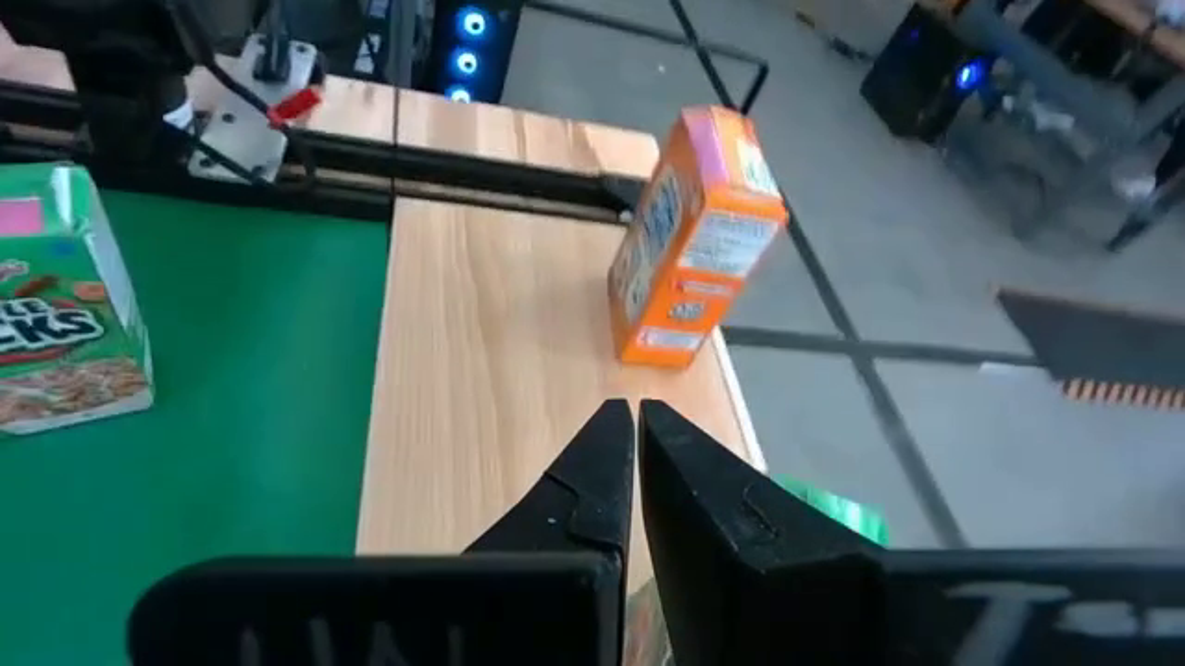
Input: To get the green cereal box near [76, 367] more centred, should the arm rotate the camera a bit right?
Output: No
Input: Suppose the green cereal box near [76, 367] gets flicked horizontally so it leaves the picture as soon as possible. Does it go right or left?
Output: Left
